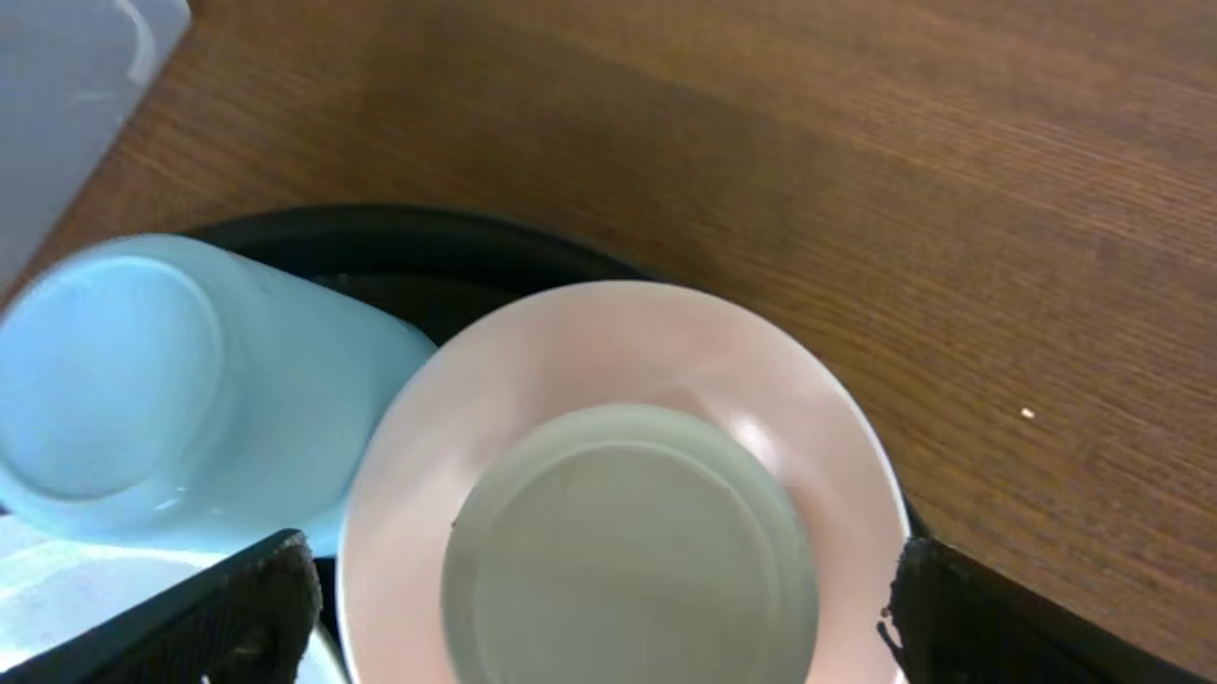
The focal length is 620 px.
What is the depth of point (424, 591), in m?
0.14
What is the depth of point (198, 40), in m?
0.24
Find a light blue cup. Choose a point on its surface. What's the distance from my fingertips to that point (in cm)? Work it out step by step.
Where the fingertips would meet: pixel (601, 566), depth: about 9.5 cm
Light blue cup: pixel (204, 377), depth: about 10.6 cm
Forward = object depth - fingertip depth = 10.6 - 9.5 = 1.1 cm
Right of the fingertips: about -6.9 cm
Down from the fingertips: about -2.8 cm
Total distance = sqrt(forward^2 + right^2 + down^2) = sqrt(1.1^2 + (-6.9)^2 + (-2.8)^2) = 7.5 cm
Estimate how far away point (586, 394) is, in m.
0.14
